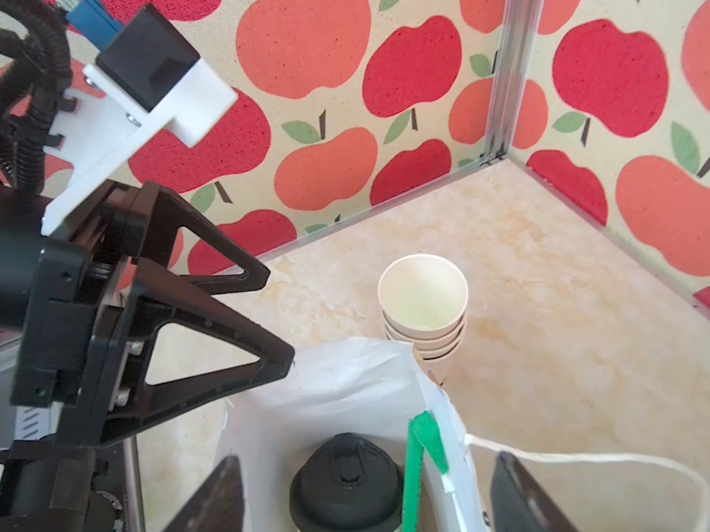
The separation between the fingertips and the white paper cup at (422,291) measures 34 cm.
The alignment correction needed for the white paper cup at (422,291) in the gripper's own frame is 6 cm to the right and 14 cm down.
